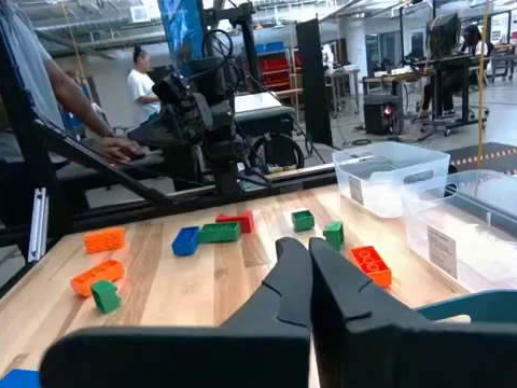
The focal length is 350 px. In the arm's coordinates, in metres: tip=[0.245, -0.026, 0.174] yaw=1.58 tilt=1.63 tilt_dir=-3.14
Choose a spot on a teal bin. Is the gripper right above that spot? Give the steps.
Teal bin: pixel (503, 306)
Going straight down, the gripper lands: below the picture
Gap right in the picture: about 0.137 m
Gap up in the picture: about 0.113 m
Picture right, in the arm's axes = (cos(yaw), sin(yaw)) = (cos(1.58), sin(1.58)) = (-0.009, 1.000)
Picture up, in the arm's axes = (-sin(yaw), cos(yaw)) = (-1.000, -0.009)
Move = gap right * picture right + gap up * picture up = 0.137 * (-0.009, 1.000) + 0.113 * (-1.000, -0.009) = (-0.114, 0.136) m
Target = tip + move = (0.245, -0.026) + (-0.114, 0.136) = (0.131, 0.110) m
Distance to move = sqrt((-0.114)^2 + 0.136^2) = 0.177 m
Lined up (within 0.02 m)? 0.177 >= 0.02, so no
